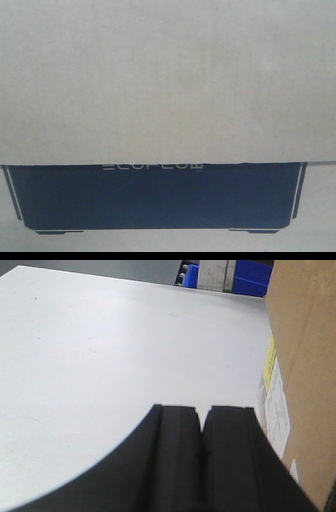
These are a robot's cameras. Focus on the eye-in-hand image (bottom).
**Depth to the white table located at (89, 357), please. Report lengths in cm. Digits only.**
50.1

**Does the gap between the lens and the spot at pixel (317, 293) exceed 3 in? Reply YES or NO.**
YES

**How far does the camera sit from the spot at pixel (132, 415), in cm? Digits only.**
41.5

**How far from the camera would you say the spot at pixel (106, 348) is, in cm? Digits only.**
52.3

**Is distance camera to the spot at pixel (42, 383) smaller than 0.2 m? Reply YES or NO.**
NO

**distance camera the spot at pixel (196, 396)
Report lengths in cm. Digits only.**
45.1

